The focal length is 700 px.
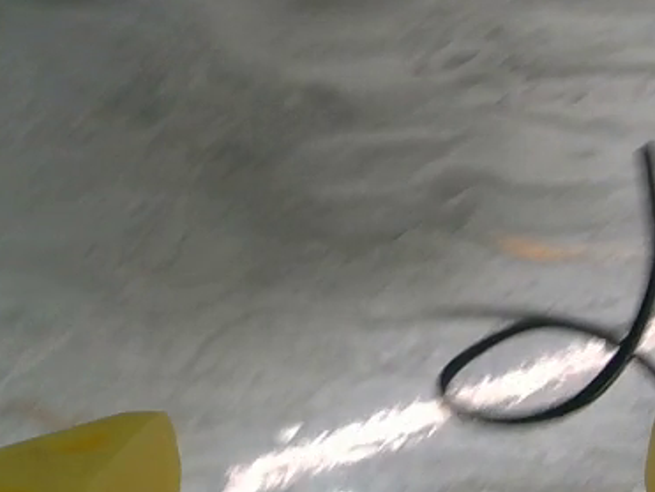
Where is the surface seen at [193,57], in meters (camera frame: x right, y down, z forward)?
(-0.026, -0.037, 0.138)

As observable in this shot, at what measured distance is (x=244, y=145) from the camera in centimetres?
14.1

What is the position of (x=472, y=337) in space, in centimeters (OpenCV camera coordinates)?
(3.2, 2.0, 15.2)

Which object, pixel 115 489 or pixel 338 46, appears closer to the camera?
pixel 115 489

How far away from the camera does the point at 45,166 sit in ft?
0.46

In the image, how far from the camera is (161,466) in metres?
0.10

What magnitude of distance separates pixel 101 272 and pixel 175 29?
51 mm

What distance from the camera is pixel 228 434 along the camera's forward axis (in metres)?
0.15

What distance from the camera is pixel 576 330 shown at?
0.15m

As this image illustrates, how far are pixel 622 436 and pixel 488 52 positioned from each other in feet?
0.31

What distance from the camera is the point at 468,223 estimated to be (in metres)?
0.15

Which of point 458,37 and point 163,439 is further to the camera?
point 458,37

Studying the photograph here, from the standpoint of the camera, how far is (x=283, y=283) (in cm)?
14.7

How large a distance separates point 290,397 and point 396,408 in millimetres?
23

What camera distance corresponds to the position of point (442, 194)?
0.14m

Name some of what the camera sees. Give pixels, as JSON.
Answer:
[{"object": "black cable", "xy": [654, 249]}]
